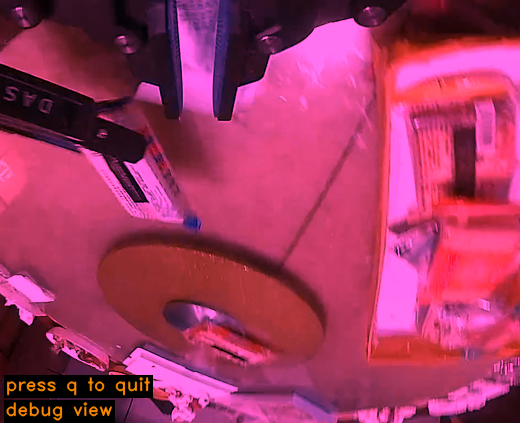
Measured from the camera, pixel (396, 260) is 0.270 metres away.
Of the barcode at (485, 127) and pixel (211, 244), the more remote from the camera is pixel (211, 244).
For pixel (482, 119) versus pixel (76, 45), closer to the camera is pixel (482, 119).
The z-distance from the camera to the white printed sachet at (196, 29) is 0.197 metres.
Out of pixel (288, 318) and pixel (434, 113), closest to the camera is pixel (434, 113).
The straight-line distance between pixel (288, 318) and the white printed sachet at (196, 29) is 0.328 metres.
